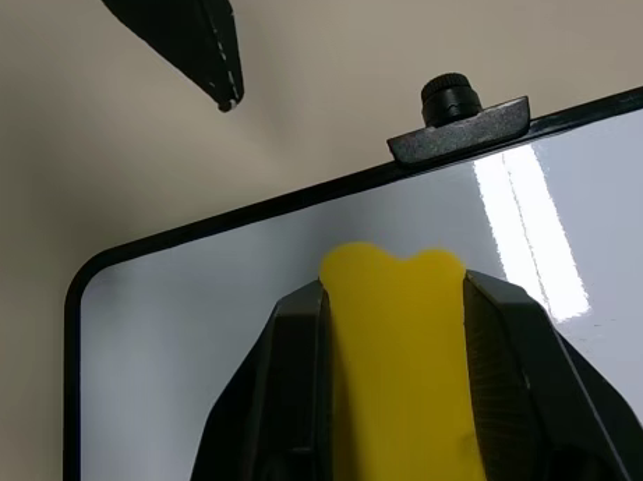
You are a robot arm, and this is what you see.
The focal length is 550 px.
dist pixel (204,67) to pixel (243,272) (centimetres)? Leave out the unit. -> 4.4
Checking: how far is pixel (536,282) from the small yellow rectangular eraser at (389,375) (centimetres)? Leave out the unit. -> 3.7
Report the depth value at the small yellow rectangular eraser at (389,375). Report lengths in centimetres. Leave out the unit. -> 9.5
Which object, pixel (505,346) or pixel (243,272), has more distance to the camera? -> pixel (243,272)
